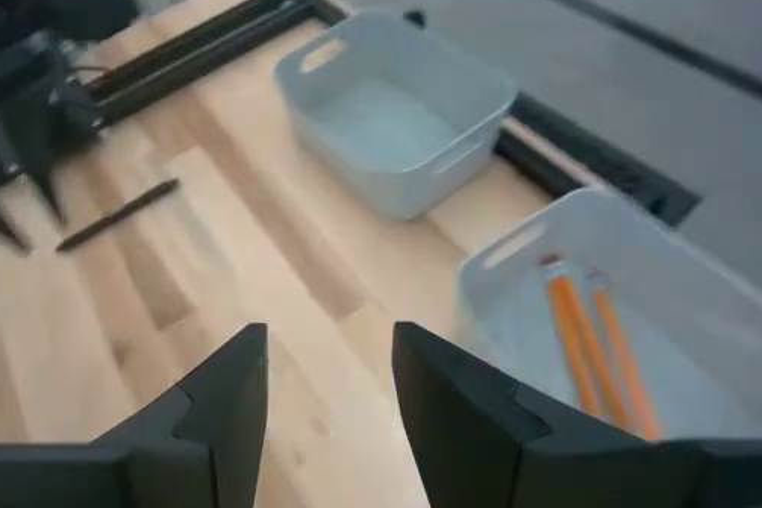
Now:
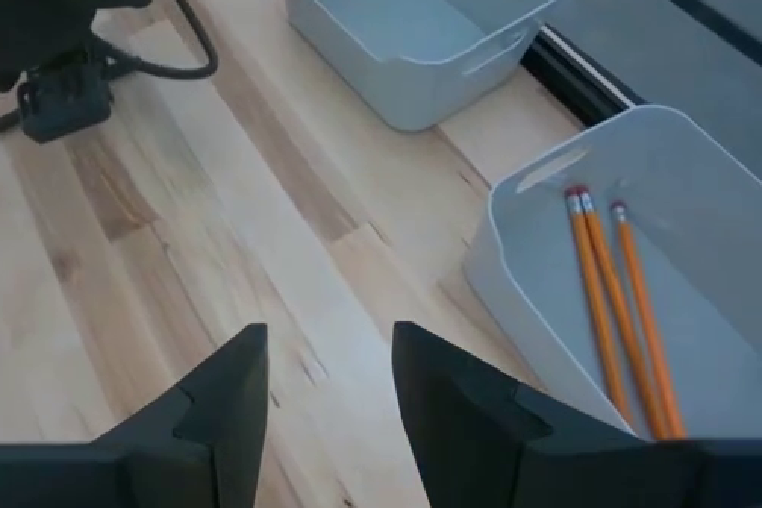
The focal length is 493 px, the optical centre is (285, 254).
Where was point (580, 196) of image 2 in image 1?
[555, 264]
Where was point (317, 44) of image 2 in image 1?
[319, 155]
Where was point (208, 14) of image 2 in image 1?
[230, 138]
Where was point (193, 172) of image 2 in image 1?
[222, 269]
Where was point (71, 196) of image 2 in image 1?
[126, 296]
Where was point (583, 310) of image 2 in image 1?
[566, 364]
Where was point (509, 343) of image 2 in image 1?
hidden
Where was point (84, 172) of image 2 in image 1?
[135, 275]
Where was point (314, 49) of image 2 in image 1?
[318, 158]
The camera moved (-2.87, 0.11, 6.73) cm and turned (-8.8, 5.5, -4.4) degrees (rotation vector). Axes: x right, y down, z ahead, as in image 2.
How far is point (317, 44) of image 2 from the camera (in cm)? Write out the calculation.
Same point in image 1: (319, 155)
Lens distortion: small
With the camera's turn undone = (319, 155) rotated by (8.8, -5.5, 4.4) degrees = (283, 75)
Disparity in x = 283 - 317 = -34 px
Pixels from centre = 283 - 285 = -2 px
Depth = (focal length * move right - pixels from centre * move ahead) / disparity = (493 * (-2.87) - (-2) * 6.73) / (-34) = (-1414.91 - (-13.46)) / (-34) = -1401.45 / (-34) = 41.2 cm
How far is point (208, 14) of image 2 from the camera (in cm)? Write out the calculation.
Same point in image 1: (230, 138)
Lens distortion: small
With the camera's turn undone = (230, 138) rotated by (8.8, -5.5, 4.4) degrees = (190, 46)
Disparity in y = 46 - 14 = 32 px
Pixels from centre = 46 - 254 = -208 px
Depth = (focal length * move down - pixels from centre * move ahead) / disparity = (493 * 0.11 - (-208) * 6.73) / 32 = (54.23 - (-1399.84)) / 32 = 1454.07 / 32 = 45.4 cm
